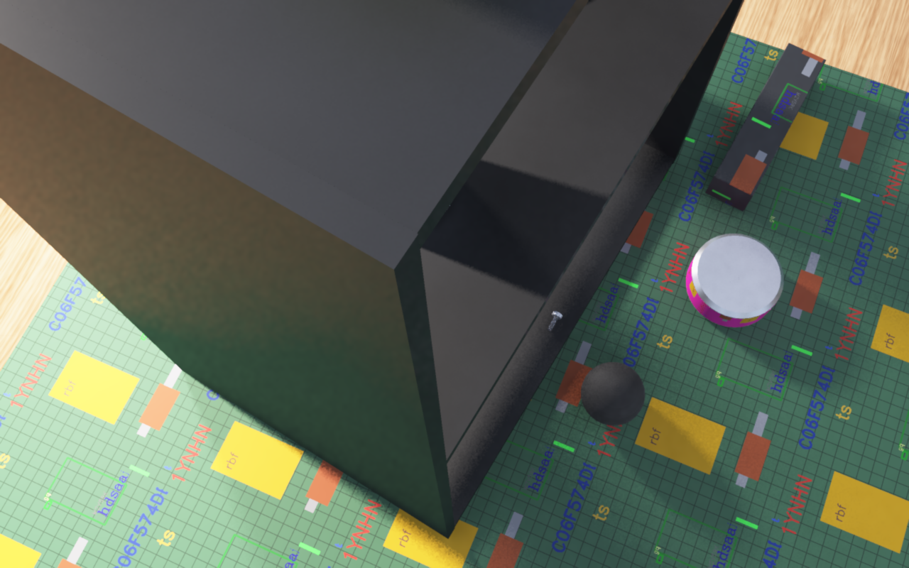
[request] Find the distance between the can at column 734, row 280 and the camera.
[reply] 88.2 centimetres
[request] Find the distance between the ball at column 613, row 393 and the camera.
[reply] 82.4 centimetres
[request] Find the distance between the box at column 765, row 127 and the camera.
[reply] 93.6 centimetres
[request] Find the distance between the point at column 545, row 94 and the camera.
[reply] 61.6 centimetres
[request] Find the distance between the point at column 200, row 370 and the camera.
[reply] 78.0 centimetres
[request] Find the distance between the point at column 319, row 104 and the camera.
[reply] 25.0 centimetres
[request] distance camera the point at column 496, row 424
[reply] 86.1 centimetres
